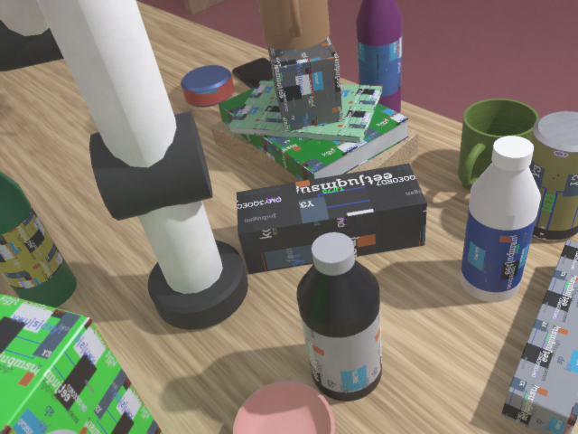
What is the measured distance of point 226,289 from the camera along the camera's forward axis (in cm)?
52.6

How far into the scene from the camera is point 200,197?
45.2 cm

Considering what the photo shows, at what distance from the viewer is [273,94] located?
2.399ft

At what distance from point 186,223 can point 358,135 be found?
25.7 cm

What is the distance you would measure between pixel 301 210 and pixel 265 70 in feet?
1.46

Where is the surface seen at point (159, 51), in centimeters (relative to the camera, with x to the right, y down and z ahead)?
(-25.9, -33.2, 106.3)

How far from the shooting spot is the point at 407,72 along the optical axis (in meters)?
2.14

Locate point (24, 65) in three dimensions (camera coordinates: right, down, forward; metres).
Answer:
(-0.249, -0.143, 0.501)

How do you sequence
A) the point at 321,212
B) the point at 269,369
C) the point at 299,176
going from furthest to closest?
the point at 299,176 > the point at 321,212 > the point at 269,369

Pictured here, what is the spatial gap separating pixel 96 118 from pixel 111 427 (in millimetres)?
216

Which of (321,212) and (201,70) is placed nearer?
(321,212)

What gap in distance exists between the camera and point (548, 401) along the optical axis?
0.40m

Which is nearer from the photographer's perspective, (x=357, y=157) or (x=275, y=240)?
(x=275, y=240)

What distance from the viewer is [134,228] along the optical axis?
669 millimetres

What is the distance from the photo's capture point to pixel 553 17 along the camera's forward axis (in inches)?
91.70

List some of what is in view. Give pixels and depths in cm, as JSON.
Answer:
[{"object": "can", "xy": [208, 85], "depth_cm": 85.0}]

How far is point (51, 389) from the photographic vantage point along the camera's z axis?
0.889 ft

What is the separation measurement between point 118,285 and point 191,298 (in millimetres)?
123
